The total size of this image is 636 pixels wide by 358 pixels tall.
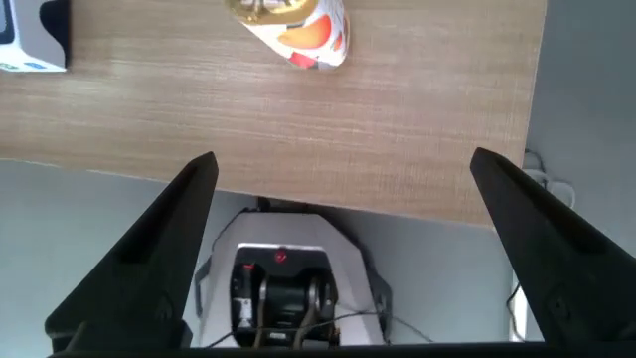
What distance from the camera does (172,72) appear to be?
1.246 ft

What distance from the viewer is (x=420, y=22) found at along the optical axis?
312mm

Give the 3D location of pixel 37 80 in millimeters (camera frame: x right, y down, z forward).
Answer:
(-376, -131, 432)

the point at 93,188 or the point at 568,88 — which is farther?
the point at 93,188

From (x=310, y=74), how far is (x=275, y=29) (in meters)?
0.132

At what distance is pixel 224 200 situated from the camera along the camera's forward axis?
3.713 feet

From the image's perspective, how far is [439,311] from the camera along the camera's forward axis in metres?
1.040

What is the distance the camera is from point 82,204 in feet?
4.219

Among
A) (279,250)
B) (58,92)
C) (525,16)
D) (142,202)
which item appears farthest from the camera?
(142,202)

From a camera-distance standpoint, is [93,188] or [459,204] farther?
[93,188]

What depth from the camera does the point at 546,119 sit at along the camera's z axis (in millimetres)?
951

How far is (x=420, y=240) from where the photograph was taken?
1.059 m

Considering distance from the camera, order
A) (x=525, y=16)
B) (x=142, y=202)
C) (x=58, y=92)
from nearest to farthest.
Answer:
(x=525, y=16)
(x=58, y=92)
(x=142, y=202)

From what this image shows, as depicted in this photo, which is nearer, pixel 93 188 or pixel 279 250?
pixel 279 250

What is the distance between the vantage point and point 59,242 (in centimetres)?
130.8

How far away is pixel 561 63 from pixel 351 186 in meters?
0.994

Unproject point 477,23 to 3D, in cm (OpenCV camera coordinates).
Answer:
(15.2, -14.5, 30.1)

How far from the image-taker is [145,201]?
48.43 inches

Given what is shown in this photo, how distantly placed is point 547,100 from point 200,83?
1014 mm

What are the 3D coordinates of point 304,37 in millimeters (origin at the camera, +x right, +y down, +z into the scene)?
(-8, -98, 227)

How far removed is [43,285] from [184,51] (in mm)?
1484

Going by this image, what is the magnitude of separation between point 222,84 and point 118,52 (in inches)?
6.05

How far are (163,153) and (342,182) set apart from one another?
217mm
